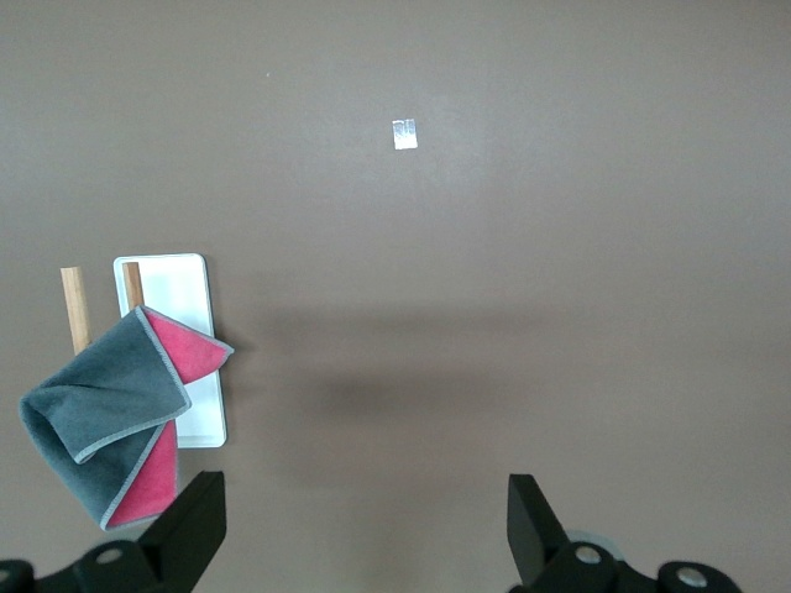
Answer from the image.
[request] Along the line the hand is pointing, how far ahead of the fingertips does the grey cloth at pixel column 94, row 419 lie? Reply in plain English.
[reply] 9.7 in or so.
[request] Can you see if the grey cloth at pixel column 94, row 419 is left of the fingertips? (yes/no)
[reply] Yes
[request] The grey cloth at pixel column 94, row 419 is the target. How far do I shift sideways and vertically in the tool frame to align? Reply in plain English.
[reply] It's 10.1 in to the left and 2.5 in down.
